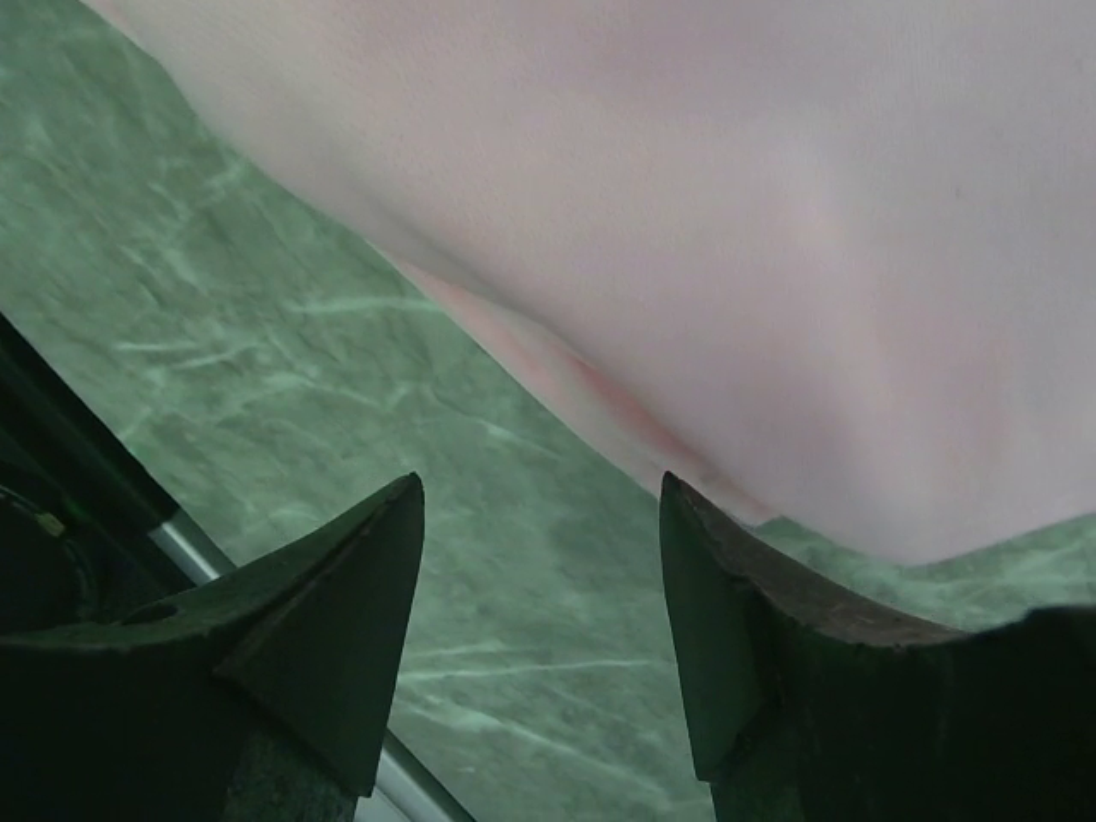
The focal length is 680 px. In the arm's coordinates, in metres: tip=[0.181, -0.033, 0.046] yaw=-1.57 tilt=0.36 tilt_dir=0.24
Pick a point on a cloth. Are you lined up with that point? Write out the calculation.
Cloth: at (771, 240)
Spot straight below the gripper: (556, 405)
Gap right in the image ~ 0.050 m
Gap up in the image ~ 0.046 m
Image right, in the arm's axes = (cos(yaw), sin(yaw)) = (cos(-1.57), sin(-1.57)) = (0.001, -1.000)
Image up, in the arm's axes = (-sin(yaw), cos(yaw)) = (1.000, 0.001)
Move = gap right * image right + gap up * image up = 0.050 * (0.001, -1.000) + 0.046 * (1.000, 0.001) = (0.046, -0.050) m
Goal = tip + move = (0.181, -0.033) + (0.046, -0.050) = (0.227, -0.083) m
Length of the move = sqrt(0.046**2 + (-0.050)**2) = 0.068 m
Lined up (within 0.02 m)? 0.068 >= 0.02, so no
